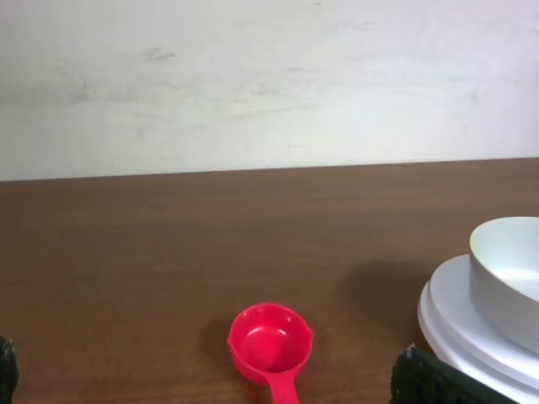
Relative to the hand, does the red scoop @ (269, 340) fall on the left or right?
Right, no doubt.
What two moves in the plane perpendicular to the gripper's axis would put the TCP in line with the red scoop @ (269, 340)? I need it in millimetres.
It's 46 millimetres right and 148 millimetres down.
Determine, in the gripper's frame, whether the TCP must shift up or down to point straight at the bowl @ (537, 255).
The gripper should go down.
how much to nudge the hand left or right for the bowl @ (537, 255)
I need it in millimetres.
Maybe 255 millimetres right.
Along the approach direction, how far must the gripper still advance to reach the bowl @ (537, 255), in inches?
The bowl @ (537, 255): 7.8 inches.
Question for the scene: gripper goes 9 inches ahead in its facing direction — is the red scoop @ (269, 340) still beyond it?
no
